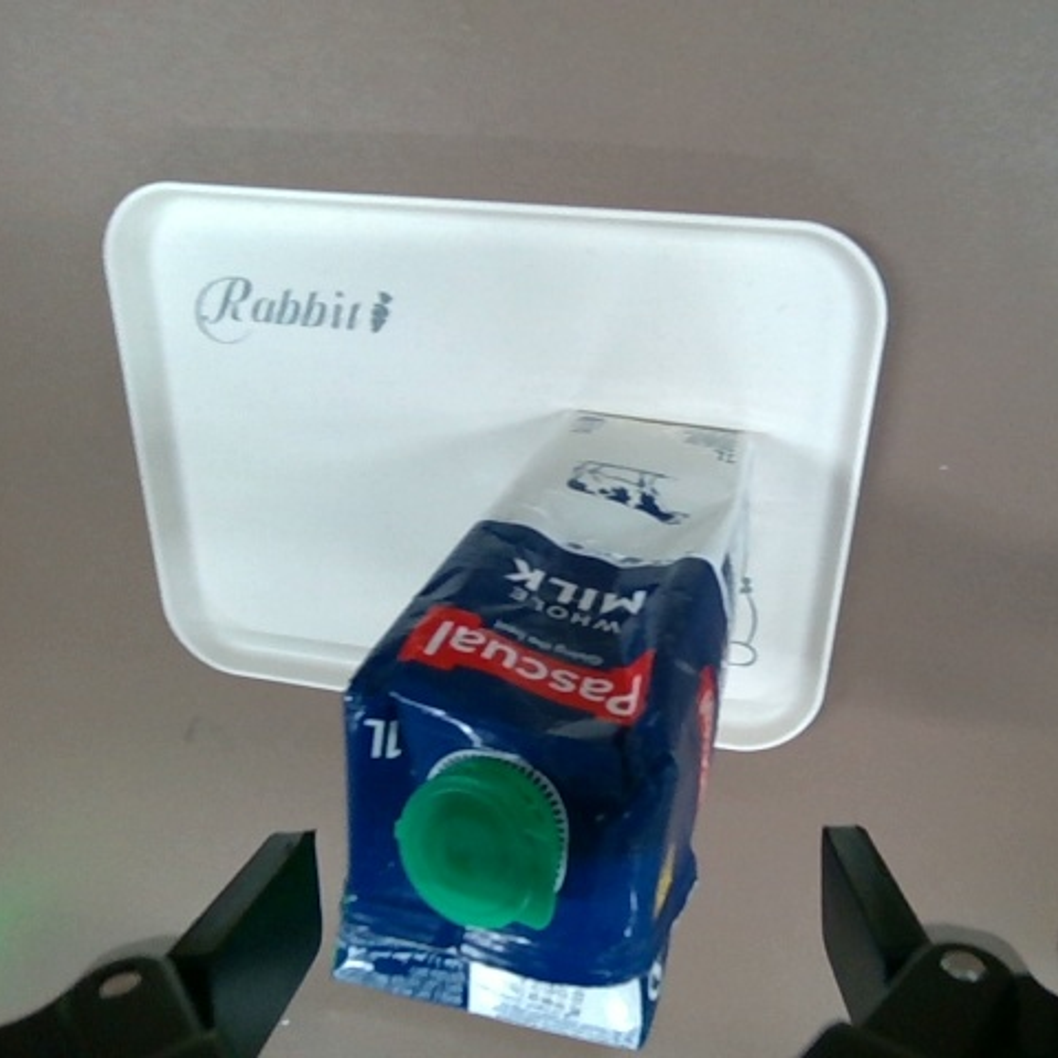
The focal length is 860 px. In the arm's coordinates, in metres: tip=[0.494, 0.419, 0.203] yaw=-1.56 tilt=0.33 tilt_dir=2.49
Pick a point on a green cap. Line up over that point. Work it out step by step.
Green cap: pixel (481, 836)
Going straight down, the gripper lands at: (570, 843)
Gap right in the image ≈ -0.017 m
Gap up in the image ≈ 0.002 m
Image right, in the arm's axes = (cos(yaw), sin(yaw)) = (cos(-1.56), sin(-1.56)) = (0.011, -1.000)
Image up, in the arm's axes = (-sin(yaw), cos(yaw)) = (1.000, 0.011)
Move = gap right × image right + gap up × image up = -0.017 × (0.011, -1.000) + 0.002 × (1.000, 0.011) = (0.002, 0.017) m
Goal = tip + move = (0.494, 0.419) + (0.002, 0.017) = (0.496, 0.436) m
Length of the move = √(0.002² + 0.017²) = 0.017 m
Already lined up (within 0.02 m)? 0.017 < 0.02, so yes
